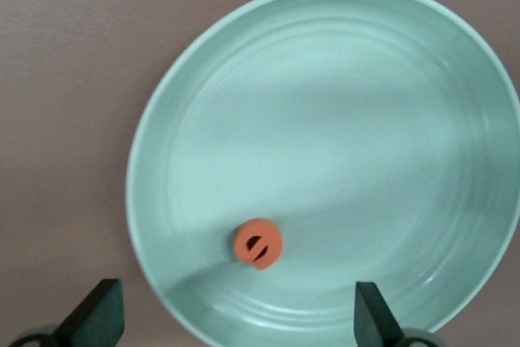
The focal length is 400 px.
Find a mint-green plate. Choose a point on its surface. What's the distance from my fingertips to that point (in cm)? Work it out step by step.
Where the fingertips would meet: pixel (242, 290), depth ≈ 16.4 cm
Mint-green plate: pixel (341, 110), depth ≈ 20.2 cm
Forward = object depth − fingertip depth = 20.2 − 16.4 = 3.8 cm
Right of the fingertips ≈ 4.8 cm
Down from the fingertips ≈ -7.9 cm
Straight-line distance = √(forward² + right² + down²) = √(3.8² + 4.8² + (-7.9)²) = 10.0 cm
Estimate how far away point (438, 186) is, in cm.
21.9
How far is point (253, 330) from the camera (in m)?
0.215
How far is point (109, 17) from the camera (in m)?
0.184
